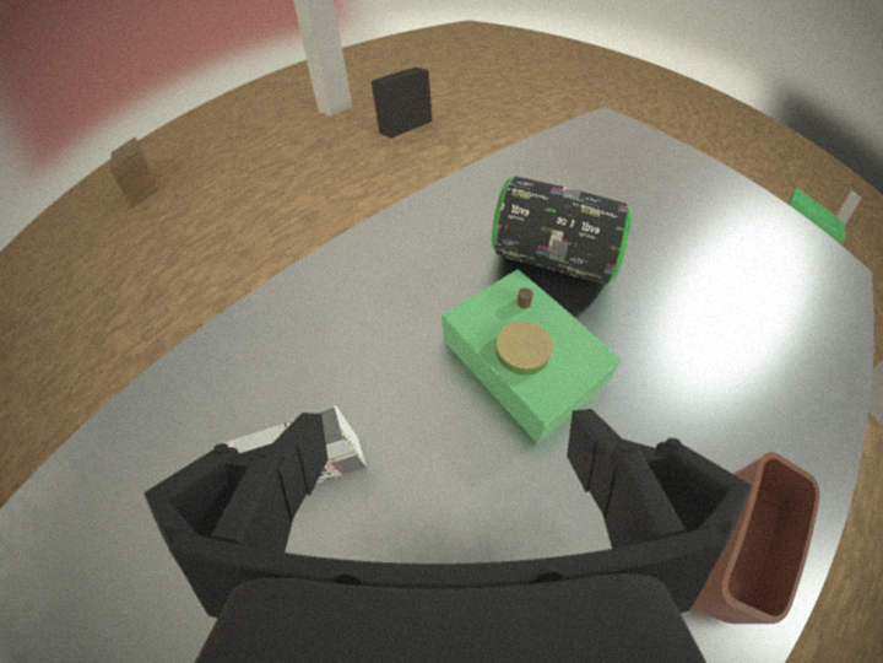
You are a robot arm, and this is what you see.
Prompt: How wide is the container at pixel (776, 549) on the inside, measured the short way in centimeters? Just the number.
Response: 5.5

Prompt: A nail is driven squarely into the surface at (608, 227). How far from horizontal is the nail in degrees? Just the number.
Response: 55

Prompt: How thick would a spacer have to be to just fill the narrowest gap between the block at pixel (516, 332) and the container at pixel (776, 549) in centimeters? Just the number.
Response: 12.0

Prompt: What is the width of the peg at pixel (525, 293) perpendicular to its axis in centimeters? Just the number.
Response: 1.1

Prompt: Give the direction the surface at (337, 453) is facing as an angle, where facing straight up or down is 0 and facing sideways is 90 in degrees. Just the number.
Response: 90

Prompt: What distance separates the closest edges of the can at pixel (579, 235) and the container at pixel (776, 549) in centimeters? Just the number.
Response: 17.9

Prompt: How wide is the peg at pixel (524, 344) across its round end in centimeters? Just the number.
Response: 3.7

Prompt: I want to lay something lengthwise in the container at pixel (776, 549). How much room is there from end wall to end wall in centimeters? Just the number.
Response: 9.5

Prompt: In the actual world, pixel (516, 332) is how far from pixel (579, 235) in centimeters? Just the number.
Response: 9.9

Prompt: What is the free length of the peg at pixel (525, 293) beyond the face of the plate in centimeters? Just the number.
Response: 1.1

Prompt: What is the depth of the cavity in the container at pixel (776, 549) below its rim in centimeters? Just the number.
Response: 4.2

